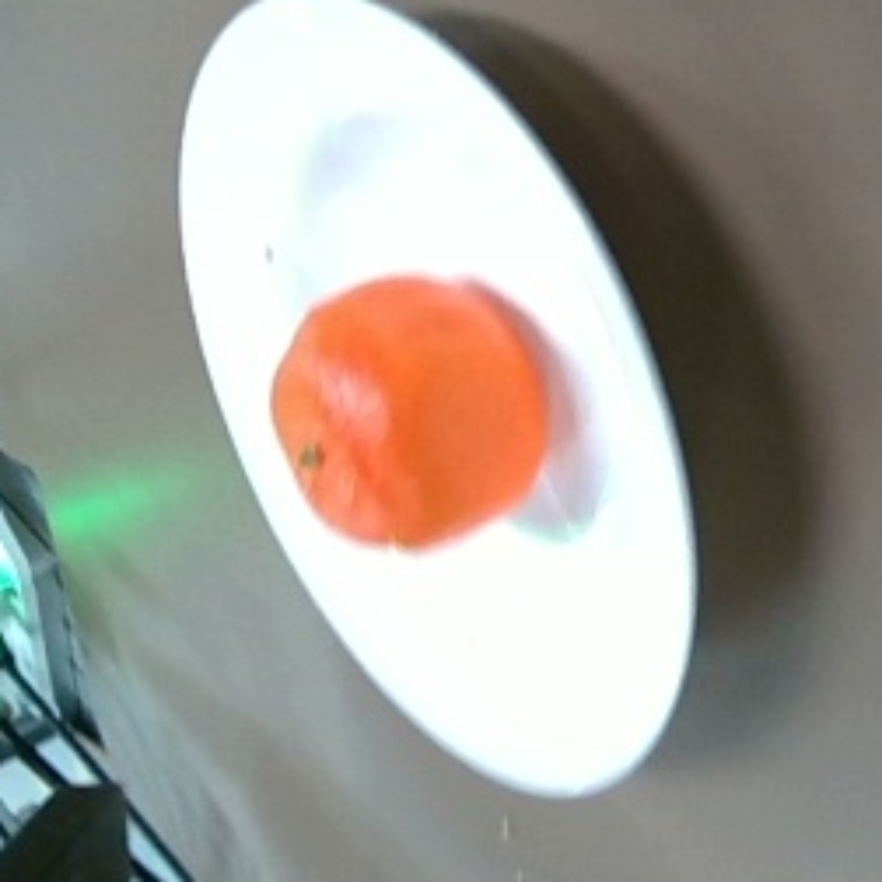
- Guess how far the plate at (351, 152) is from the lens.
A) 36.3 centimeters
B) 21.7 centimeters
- A)
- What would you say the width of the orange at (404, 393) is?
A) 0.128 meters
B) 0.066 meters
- B)
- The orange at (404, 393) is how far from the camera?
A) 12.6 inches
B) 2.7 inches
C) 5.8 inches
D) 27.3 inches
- A)
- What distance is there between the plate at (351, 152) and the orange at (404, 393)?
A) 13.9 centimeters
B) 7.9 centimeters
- B)
